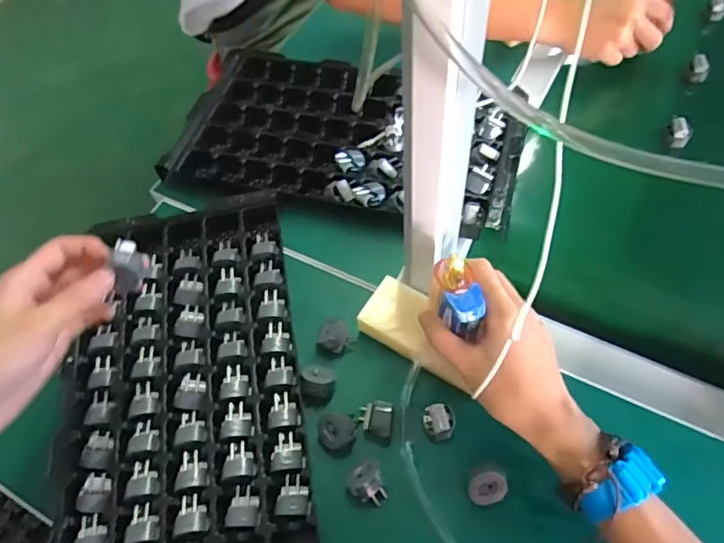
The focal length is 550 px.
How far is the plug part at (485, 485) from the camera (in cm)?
41.0
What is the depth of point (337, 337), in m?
0.475
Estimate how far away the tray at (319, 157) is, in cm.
58.3
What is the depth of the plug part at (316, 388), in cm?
46.0
